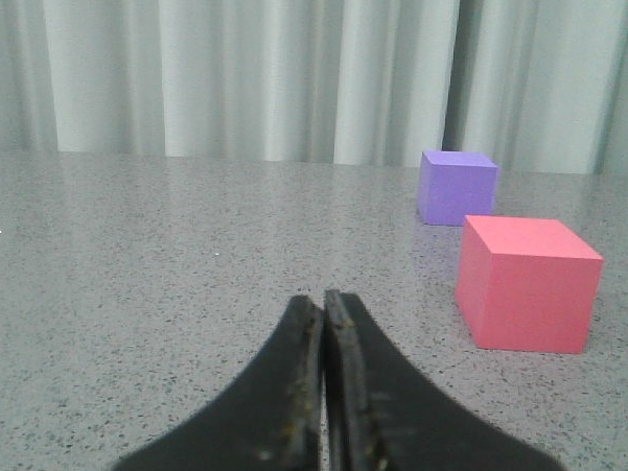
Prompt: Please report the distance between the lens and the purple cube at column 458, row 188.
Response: 474 mm

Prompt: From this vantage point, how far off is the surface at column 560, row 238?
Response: 299 mm

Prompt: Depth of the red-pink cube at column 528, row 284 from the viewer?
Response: 283 mm

